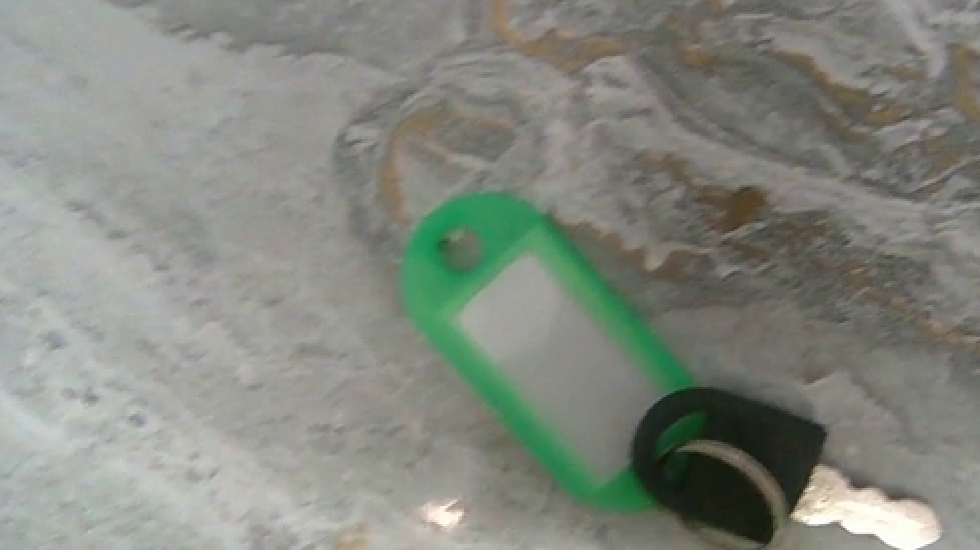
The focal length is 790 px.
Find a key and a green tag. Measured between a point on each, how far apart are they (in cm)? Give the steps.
Key: pixel (900, 522), depth ≈ 10.1 cm
Green tag: pixel (513, 304), depth ≈ 10.4 cm
Difference across the image ≈ 5.8 cm
Depth difference = 10.4 - 10.1 = 0.3 cm
Total distance = √(difference across the image² + depth difference²) = √(5.8² + 0.3²) = 5.8 cm
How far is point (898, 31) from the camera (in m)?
0.09
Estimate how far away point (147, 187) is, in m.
0.11
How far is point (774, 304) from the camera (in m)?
0.10
